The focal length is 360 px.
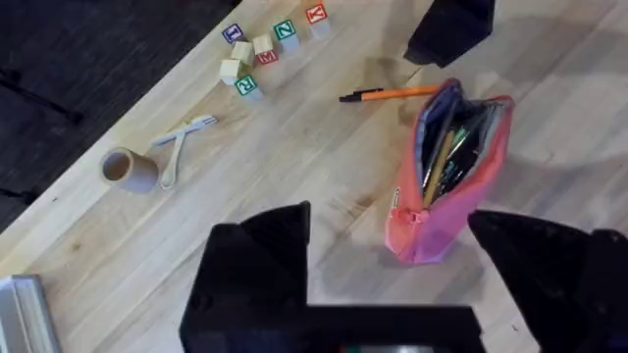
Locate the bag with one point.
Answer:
(446, 186)

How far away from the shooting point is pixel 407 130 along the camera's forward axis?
502mm

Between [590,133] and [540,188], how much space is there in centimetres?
9.5

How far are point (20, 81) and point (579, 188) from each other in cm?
245.7

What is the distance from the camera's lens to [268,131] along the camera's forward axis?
549 mm

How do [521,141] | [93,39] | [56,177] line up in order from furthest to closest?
[93,39] > [56,177] > [521,141]

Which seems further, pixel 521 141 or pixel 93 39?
pixel 93 39

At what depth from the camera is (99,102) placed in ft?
5.896

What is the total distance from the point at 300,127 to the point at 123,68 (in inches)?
65.38

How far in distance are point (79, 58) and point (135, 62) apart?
13.47 inches

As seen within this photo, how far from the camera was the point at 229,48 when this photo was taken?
599mm

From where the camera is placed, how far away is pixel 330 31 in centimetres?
56.5

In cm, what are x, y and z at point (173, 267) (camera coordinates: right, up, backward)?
(-20.4, -12.8, -53.0)

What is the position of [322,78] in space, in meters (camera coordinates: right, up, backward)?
(0.017, 0.156, -0.549)

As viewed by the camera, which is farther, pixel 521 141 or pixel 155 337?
pixel 155 337

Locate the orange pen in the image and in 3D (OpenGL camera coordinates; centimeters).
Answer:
[393, 95], at (11.9, 12.2, -51.1)

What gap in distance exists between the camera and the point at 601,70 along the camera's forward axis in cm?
46.6

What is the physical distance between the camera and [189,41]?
5.785ft

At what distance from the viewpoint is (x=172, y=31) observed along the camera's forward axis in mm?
1802
